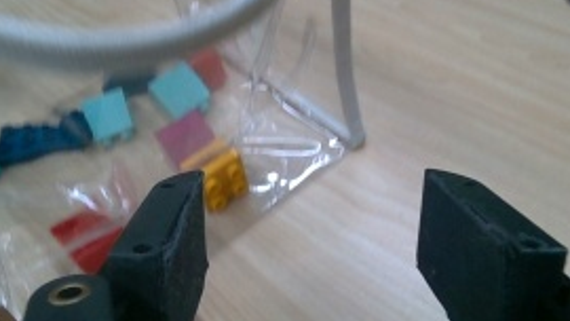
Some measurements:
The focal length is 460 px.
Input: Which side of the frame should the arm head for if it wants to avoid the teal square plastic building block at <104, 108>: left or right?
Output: right
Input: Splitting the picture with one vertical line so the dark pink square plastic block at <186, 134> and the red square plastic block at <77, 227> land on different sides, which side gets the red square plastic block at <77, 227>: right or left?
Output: left
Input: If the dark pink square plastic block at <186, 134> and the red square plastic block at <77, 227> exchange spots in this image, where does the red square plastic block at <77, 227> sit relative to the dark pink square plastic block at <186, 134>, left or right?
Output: right
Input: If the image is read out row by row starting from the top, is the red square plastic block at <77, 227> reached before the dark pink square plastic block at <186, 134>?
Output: no
